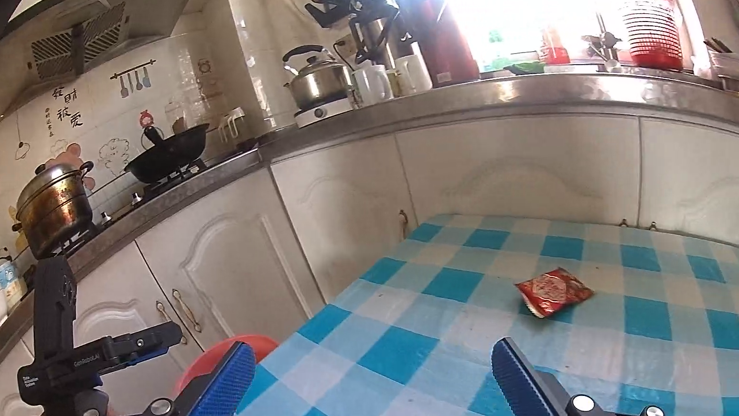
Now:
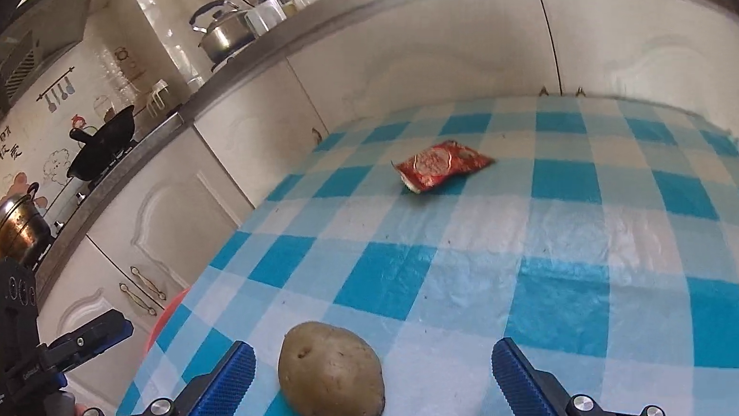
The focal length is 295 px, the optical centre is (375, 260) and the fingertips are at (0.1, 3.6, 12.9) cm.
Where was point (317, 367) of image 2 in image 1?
out of view
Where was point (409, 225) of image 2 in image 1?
[532, 346]
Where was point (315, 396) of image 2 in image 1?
out of view
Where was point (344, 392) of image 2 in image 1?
out of view
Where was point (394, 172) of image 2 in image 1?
[513, 290]
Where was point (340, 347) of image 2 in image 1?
out of view
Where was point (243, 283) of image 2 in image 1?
[351, 367]
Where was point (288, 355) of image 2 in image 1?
out of view
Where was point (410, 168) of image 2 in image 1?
[529, 290]
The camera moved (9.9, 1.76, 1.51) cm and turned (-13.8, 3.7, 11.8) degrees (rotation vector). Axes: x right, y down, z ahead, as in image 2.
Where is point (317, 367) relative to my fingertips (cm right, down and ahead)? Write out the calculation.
Same point in image 1: out of view, so can't triangulate
Estimated depth ≈ 13.6 cm
Right of the camera ≈ -2.8 cm
Down from the camera ≈ 5.2 cm
From the fingertips = (right, down, depth) − fingertips = (-2.8, 5.2, 13.6) − (0.1, 3.6, 12.9) = (-2.9, 1.6, 0.7) cm
Is that point where the fingertips would close? maybe
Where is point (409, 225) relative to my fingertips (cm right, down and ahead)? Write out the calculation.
Same point in image 1: (532, 346)
Lens distortion: too large to triangulate
Estimated depth ≈ 21.9 cm
Right of the camera = (x − centre x) × depth ÷ focal length = (409 − 375) × 21.9 ÷ 295 = 2.5 cm
Down from the camera = (y − centre y) × depth ÷ focal length = (225 − 260) × 21.9 ÷ 295 = -2.6 cm
From the fingertips = (right, down, depth) − fingertips = (2.5, -2.6, 21.9) − (0.1, 3.6, 12.9) = (2.4, -6.2, 9.0) cm
Is that point where the fingertips would close? no
